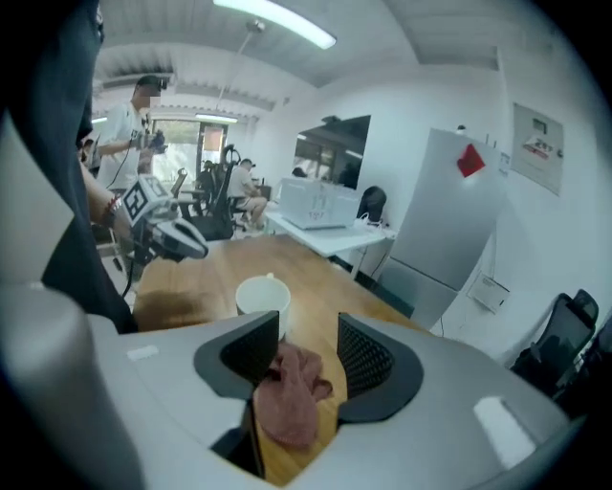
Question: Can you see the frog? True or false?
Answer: false

Question: Pixel 290,108 and the mug: which of them is farther from the lens?
Answer: pixel 290,108

